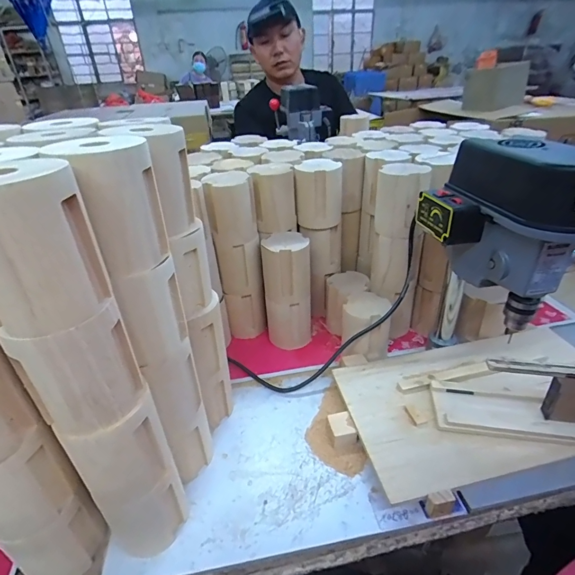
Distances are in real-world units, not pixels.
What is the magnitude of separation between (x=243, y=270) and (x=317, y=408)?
0.836 feet

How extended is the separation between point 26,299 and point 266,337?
19.35 inches

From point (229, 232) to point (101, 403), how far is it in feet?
1.15

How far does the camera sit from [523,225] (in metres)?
0.36

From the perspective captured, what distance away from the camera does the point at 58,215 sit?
0.740 feet

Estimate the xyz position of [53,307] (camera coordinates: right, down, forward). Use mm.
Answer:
(-153, 13, 238)

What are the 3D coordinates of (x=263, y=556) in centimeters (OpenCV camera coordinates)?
(-2.5, 28.4, 38.6)

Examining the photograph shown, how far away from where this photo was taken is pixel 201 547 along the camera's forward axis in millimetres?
397

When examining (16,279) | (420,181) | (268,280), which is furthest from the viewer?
(268,280)

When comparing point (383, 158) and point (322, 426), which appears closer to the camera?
point (322, 426)

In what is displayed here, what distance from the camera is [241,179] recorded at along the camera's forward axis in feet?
1.87

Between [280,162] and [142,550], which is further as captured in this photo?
[280,162]

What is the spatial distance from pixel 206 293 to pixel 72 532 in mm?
276

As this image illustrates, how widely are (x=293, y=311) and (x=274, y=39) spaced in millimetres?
941

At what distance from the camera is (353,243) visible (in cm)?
73.5

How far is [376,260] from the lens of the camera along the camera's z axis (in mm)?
628

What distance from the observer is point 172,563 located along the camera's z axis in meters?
0.39

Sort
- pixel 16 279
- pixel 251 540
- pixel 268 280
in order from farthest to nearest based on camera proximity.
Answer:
pixel 268 280
pixel 251 540
pixel 16 279

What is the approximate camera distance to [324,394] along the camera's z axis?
0.57 m

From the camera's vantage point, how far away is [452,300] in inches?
26.80

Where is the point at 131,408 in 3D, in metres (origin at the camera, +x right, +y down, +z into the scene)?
(-0.133, 0.103, 0.311)

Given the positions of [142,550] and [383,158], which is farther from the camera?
[383,158]

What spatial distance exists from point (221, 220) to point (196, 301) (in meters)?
0.19
